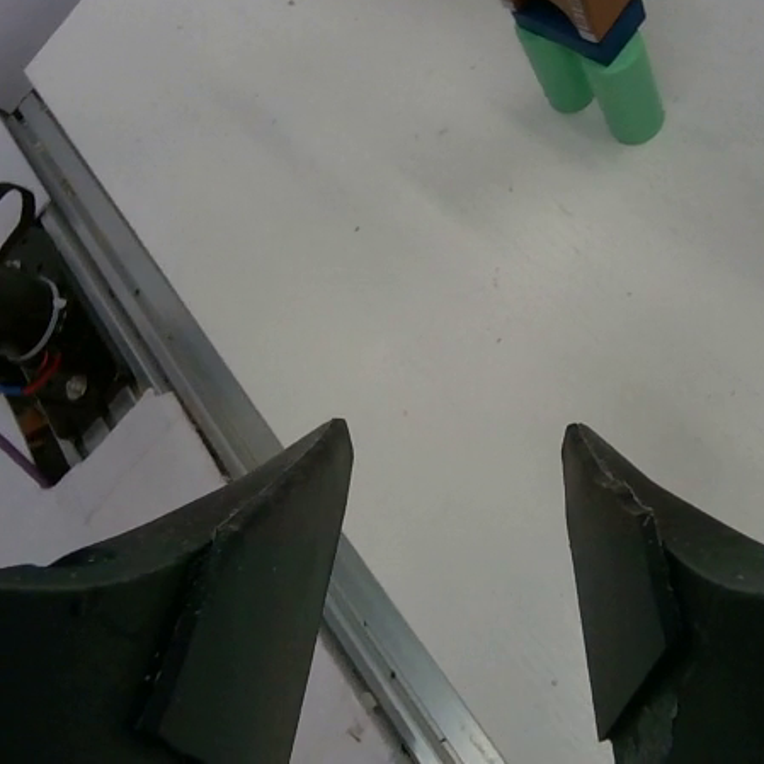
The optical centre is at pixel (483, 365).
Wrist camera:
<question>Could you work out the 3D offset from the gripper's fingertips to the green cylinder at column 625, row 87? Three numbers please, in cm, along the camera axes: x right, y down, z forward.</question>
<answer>7.3, -14.8, 16.5</answer>
